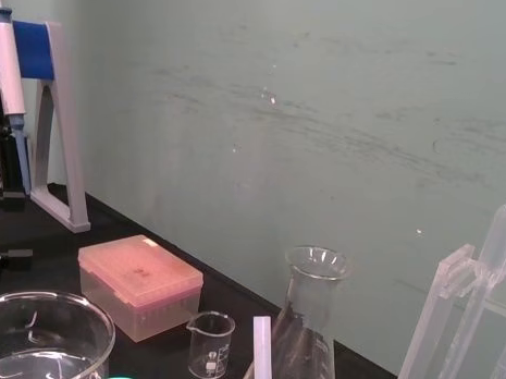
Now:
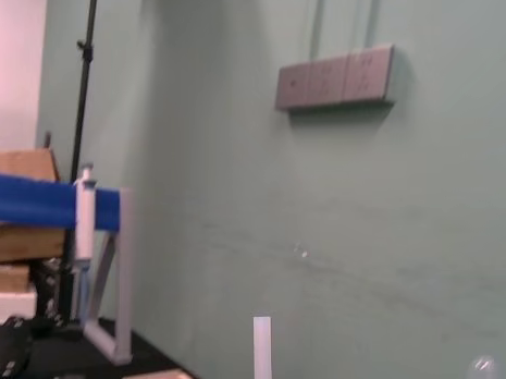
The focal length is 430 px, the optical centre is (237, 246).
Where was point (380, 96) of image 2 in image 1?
out of view
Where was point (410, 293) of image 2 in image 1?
[389, 139]
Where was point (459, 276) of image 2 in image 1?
[444, 117]
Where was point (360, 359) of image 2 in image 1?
[332, 212]
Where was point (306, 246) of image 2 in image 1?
[273, 90]
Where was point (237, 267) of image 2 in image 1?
[198, 120]
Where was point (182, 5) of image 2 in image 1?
out of view
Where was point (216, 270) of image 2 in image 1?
[174, 125]
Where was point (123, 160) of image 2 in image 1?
out of view
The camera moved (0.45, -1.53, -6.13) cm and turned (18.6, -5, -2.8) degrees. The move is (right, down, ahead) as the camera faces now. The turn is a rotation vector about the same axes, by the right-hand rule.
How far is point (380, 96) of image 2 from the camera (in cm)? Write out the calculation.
Same point in image 1: out of view, so can't triangulate
Depth by eye ≈ 71.7 cm
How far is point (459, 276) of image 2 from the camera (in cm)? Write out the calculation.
Same point in image 1: (444, 117)
Lens distortion: small
Without the rotation = (444, 117) rotated by (-18.6, 5, 2.8) degrees = (486, 269)
Disparity in x = 486 - 459 = 27 px
Pixels from centre = 486 - 237 = 249 px
Depth = (focal length × move right - pixels from centre × move ahead) / disparity = (430 × 0.45 - 249 × (-6.13)) / 27 = (193.5 - (-1526.37)) / 27 = 1719.87 / 27 = 63.7 cm
